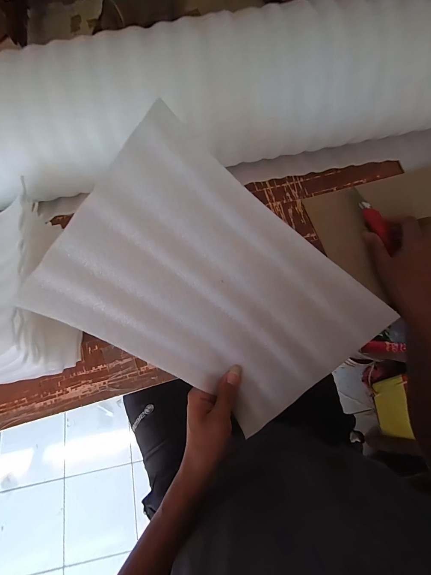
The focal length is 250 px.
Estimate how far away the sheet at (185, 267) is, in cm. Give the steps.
Edges: (88, 194), (306, 392)
True size ≈ 33.5 cm
Apparent size = √((306 − 88)² + (392 − 194)²) = 294 px
Distance = focal length × true size ÷ apparent size = 250 × 33.5 ÷ 294 = 28.5 cm
